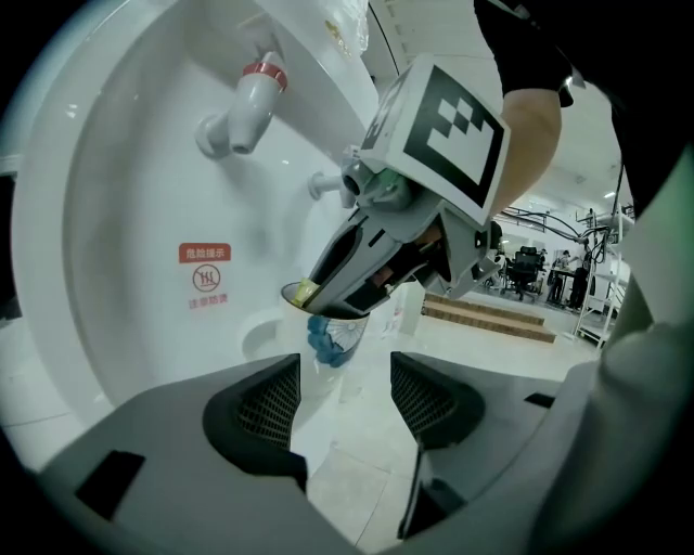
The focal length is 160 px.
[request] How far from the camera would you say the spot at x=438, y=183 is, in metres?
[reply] Estimated at 0.079 metres.
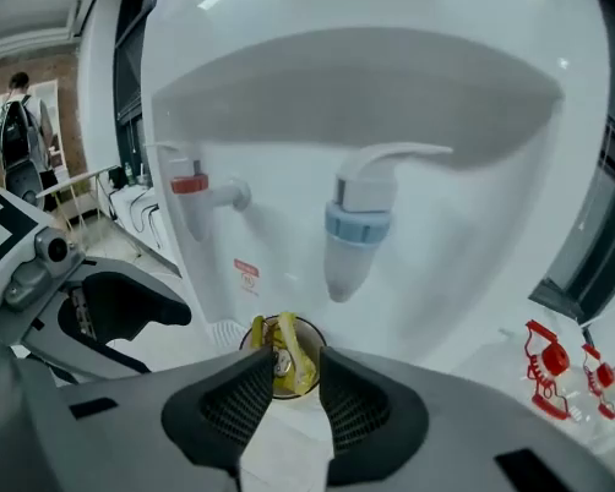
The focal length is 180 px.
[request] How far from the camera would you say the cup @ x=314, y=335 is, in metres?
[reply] Estimated at 0.175 metres.
